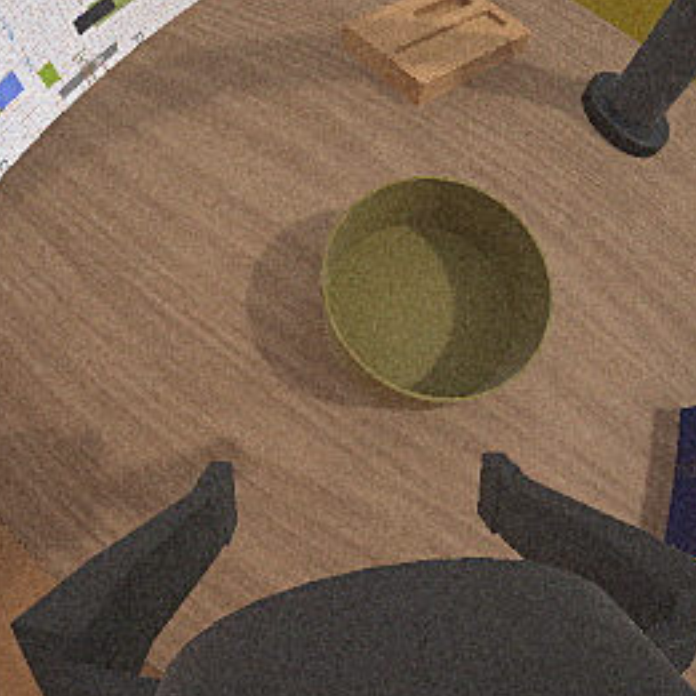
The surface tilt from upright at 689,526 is 0°.
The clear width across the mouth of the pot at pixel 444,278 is 12.0cm.
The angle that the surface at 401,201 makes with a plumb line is 1°.
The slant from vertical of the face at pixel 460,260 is 89°.
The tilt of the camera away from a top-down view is 13°.
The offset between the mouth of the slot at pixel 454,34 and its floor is 0.7cm.
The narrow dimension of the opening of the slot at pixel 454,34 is 2.4cm.
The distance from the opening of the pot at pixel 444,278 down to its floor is 5.3cm.
